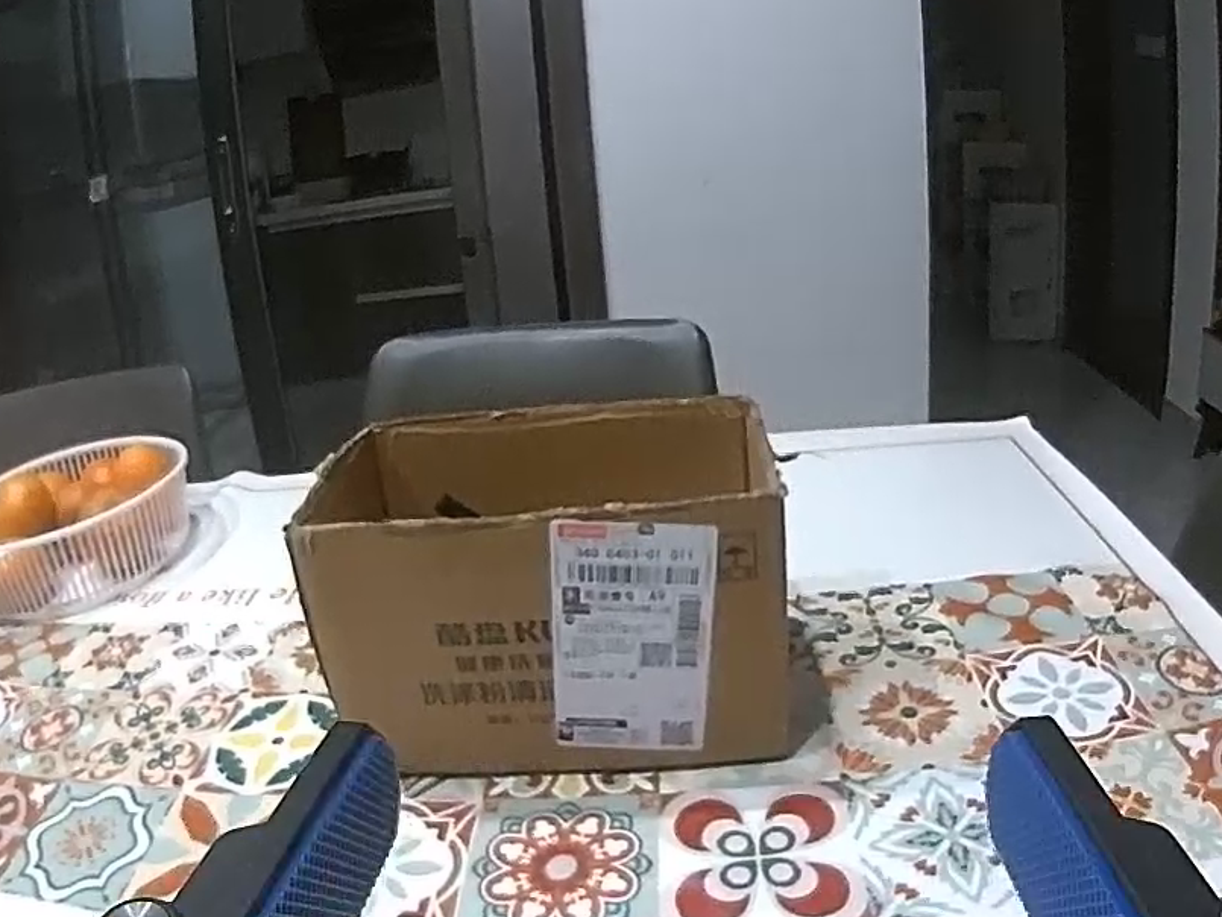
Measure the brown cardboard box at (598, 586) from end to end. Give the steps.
Actual size ≈ 22.7 cm
Edge pixels: (303, 603), (784, 576)
Apparent size = √((784 − 303)² + (603 − 576)²) = 482 px
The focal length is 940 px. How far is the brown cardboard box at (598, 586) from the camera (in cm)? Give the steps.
Depth = focal length × actual size ÷ apparent size = 940 × 22.7 ÷ 482 = 44.3 cm
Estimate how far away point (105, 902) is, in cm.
36.7
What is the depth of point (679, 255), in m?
1.621
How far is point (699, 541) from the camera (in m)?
0.409
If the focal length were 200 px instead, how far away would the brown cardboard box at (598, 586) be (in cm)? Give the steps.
Depth = focal length × actual size ÷ apparent size = 200 × 22.7 ÷ 482 = 9.4 cm
